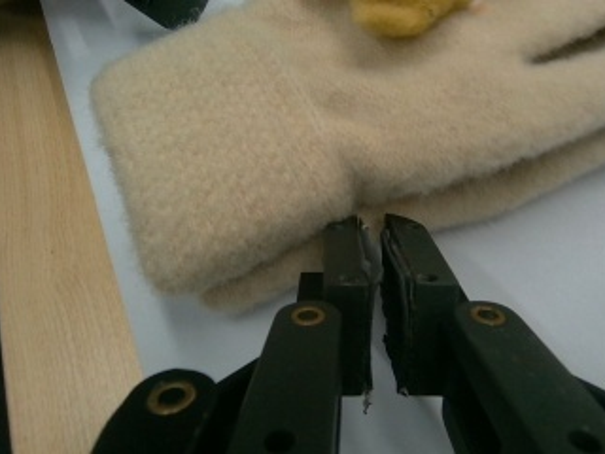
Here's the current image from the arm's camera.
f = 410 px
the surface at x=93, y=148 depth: 17.3 cm
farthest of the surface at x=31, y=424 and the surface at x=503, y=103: the surface at x=31, y=424
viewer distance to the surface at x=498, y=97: 10.9 cm
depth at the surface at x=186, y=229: 8.9 cm
